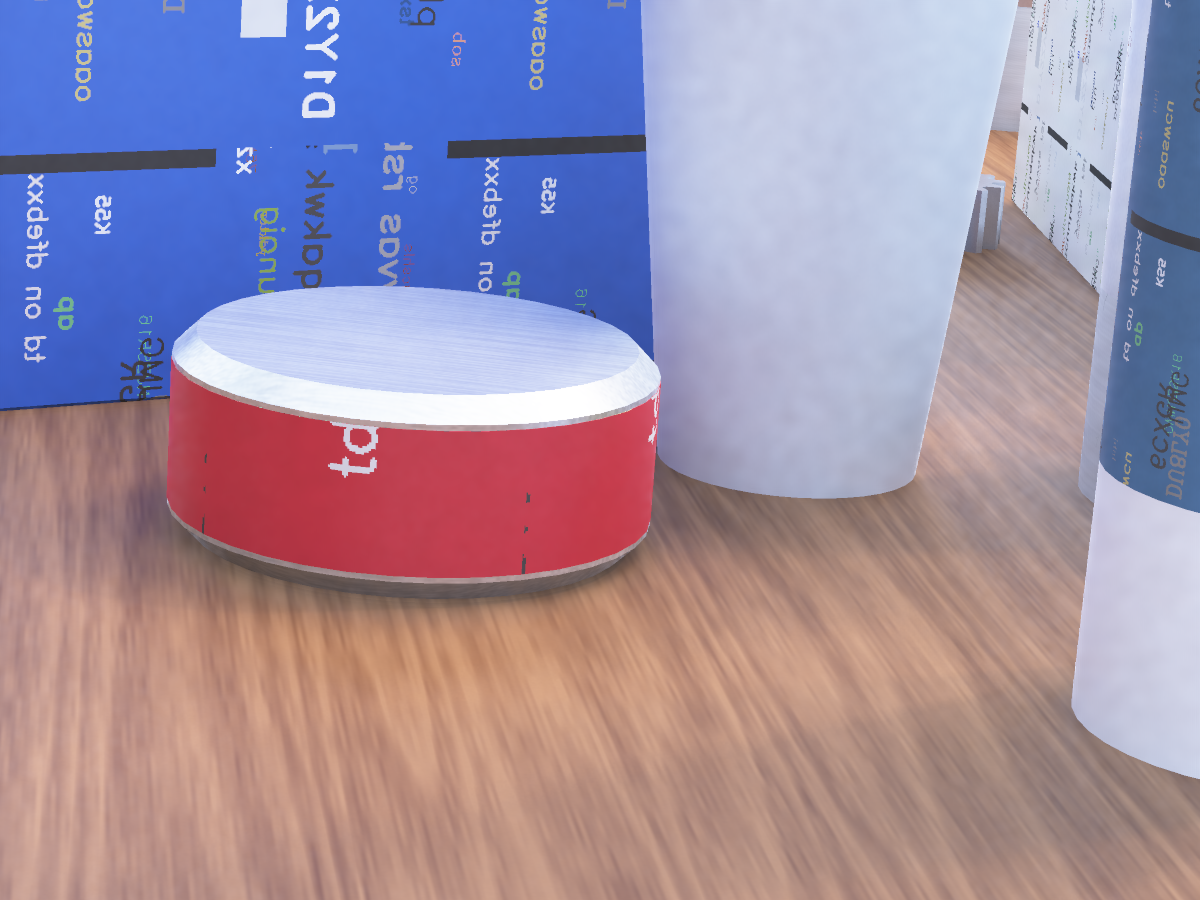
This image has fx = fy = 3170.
i need the depth for the can at (412, 440)
Roughly is fine. Reply in plain English.

From the viewpoint of this photo, the can at (412, 440) is 51 cm away.

The spot at (867, 522) — depth? Roughly is fine. Reply in plain English.

The camera depth at the spot at (867, 522) is 58 cm.

Could you estimate how far the spot at (882, 466) is from the camera? Roughly is fine. Reply in plain English.

In this image, the depth of the spot at (882, 466) is roughly 60 cm.

Which lies at a shorter distance from the camera: the spot at (805, 184) or the spot at (1194, 150)? Reply in plain English.

Weighing the spot at (805, 184) against the spot at (1194, 150) for camera distance, the nearer is the spot at (1194, 150).

What's the distance from my viewpoint to the spot at (713, 228)? Roughly is fine. Reply in plain English.

The distance from the camera to the spot at (713, 228) is 58 cm.

How far is it from the can at (412, 440) over to the spot at (805, 184)? Roughly is fine. Reply in plain English.

The 3D distance between the can at (412, 440) and the spot at (805, 184) comes to 10 cm.

Camera distance of the spot at (561, 387)? Roughly is fine. Reply in plain English.

The depth of the spot at (561, 387) is 52 cm.

